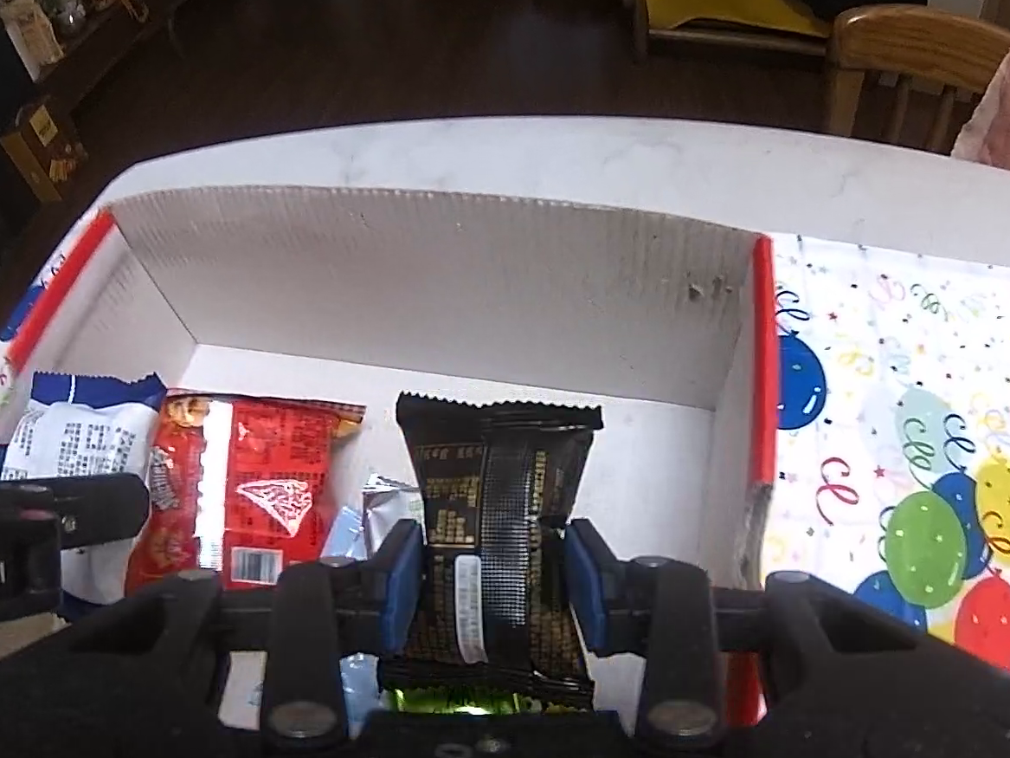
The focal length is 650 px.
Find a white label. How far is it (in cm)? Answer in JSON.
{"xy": [467, 565], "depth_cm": 13.6}
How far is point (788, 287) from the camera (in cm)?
31.1
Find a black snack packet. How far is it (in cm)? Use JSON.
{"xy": [501, 467], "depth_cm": 14.4}
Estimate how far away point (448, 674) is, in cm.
13.3
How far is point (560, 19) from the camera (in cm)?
193.9
